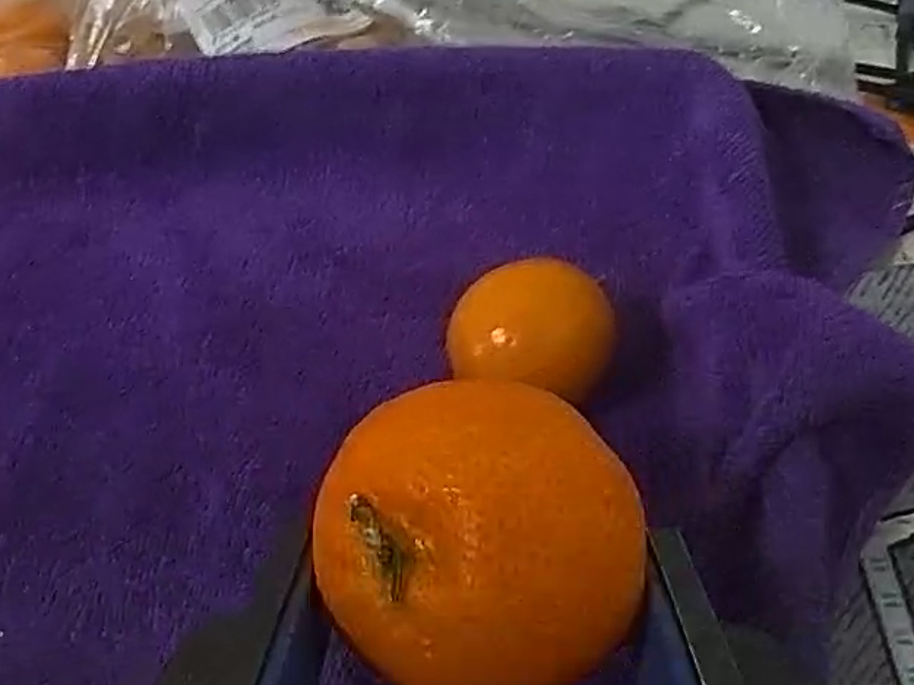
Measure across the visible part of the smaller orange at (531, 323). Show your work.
Physical span ≈ 3.0 cm
Opposite edges: (455, 307), (614, 341)
Apparent span = √((614 - 455)² + (341 - 307)²) = 163 px
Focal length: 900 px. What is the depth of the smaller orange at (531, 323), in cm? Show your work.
Distance = focal length × physical span / apparent span = 900 × 3.0 / 163 = 16.6 cm
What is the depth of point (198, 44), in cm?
25.4
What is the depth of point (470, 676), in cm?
9.2
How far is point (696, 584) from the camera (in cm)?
9.7
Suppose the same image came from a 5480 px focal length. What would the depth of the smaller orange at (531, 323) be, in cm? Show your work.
Distance = focal length × physical span / apparent span = 5480 × 3.0 / 163 = 100.9 cm
